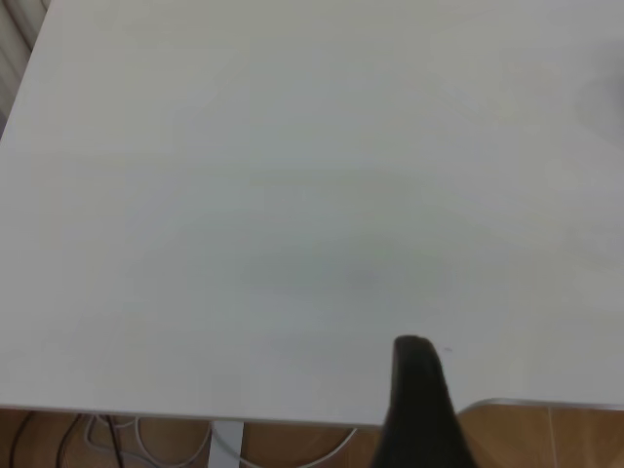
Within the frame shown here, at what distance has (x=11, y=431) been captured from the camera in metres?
1.272

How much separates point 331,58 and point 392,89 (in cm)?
7.1

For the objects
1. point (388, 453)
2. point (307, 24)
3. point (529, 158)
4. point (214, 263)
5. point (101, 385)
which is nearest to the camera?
point (388, 453)

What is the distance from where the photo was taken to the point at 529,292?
49.6cm

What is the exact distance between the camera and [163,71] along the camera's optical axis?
1.976 ft

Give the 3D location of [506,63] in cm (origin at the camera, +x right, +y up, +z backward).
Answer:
(18.7, 17.7, -59.9)

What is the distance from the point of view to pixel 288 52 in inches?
24.02

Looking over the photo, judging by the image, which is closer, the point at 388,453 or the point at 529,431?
the point at 388,453

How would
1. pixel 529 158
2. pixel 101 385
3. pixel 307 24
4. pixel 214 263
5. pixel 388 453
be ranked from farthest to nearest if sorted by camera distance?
pixel 307 24, pixel 529 158, pixel 214 263, pixel 101 385, pixel 388 453

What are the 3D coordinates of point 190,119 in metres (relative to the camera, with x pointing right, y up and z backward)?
(-0.123, 0.117, -0.577)

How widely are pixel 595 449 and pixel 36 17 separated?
1.233 m

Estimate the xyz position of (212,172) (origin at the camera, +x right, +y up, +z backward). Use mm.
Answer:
(-98, 64, -551)

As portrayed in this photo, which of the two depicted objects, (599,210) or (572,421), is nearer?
(599,210)

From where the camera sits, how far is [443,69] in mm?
597

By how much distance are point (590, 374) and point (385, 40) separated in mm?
371

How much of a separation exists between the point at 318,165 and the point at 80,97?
24.6 cm

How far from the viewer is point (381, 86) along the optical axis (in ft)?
1.935

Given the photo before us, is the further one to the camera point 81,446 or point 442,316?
point 81,446

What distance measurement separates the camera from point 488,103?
0.578m

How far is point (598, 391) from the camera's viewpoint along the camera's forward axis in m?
0.461

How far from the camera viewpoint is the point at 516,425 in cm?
125.1

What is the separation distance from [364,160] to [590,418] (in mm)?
975

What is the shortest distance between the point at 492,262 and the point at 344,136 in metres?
0.180
